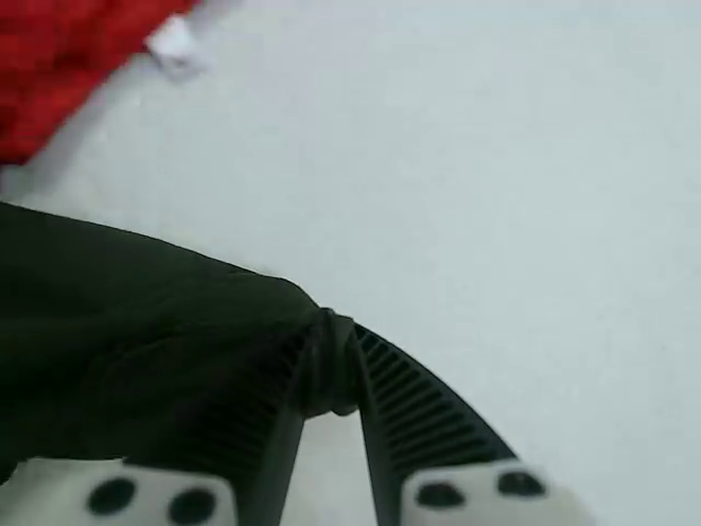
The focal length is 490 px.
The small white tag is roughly 1.5 cm across.
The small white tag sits 17.3 cm from the camera.
